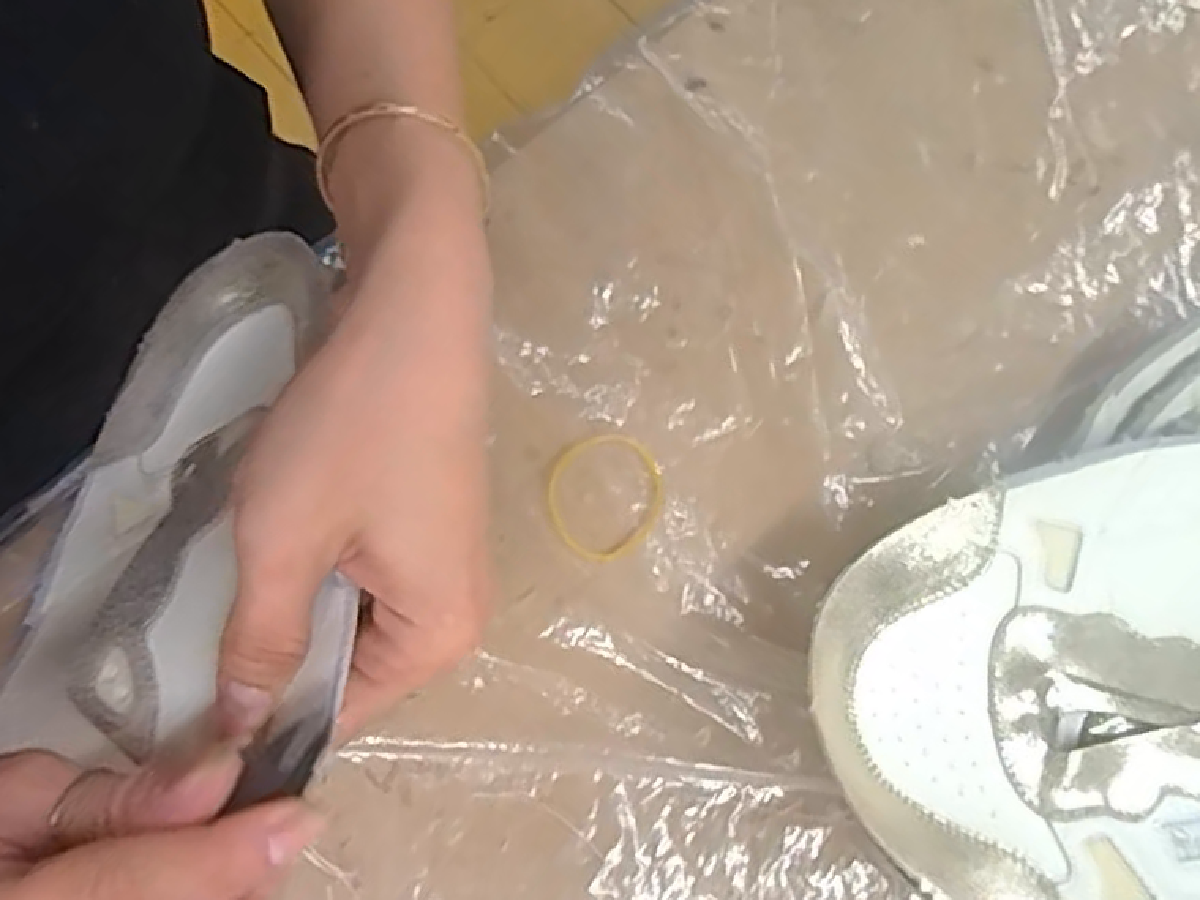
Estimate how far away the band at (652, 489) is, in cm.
34.5
